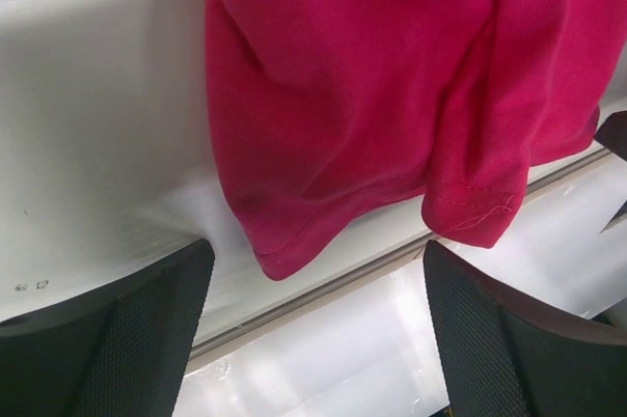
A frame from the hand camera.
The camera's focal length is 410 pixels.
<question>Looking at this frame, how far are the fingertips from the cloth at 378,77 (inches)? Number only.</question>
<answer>2.5</answer>
